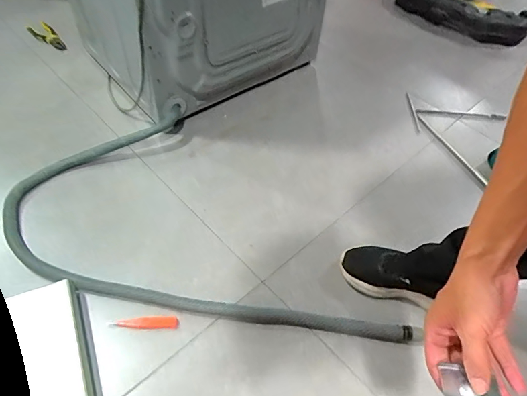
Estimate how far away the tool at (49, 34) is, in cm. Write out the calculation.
Edge pixels: (28, 26), (65, 50)
True span parallel to the image plane ≈ 14.7 cm
Span in the image = √((65 − 28)² + (50 − 26)²) = 44 px
Focal length ≈ 390 px
Depth = focal length × true span / span in the image = 390 × 14.7 / 44 = 130.3 cm
